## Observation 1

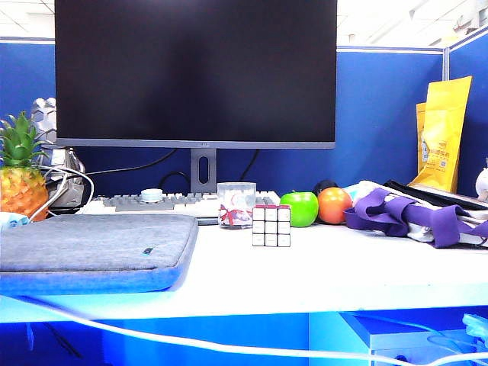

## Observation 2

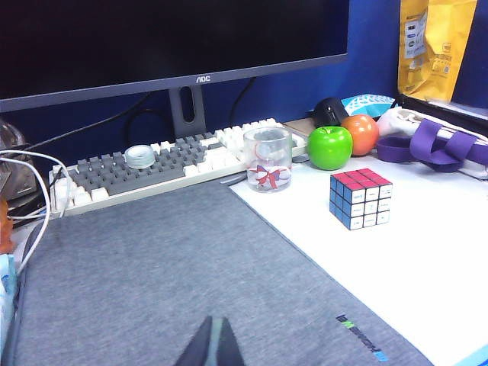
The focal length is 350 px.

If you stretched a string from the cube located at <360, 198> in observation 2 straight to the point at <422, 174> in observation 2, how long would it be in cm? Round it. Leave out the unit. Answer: 21
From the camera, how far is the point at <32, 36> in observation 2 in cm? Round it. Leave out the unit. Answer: 45
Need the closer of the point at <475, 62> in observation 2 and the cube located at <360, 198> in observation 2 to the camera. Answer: cube located at <360, 198> in observation 2
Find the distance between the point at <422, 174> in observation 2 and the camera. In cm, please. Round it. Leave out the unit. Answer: 58
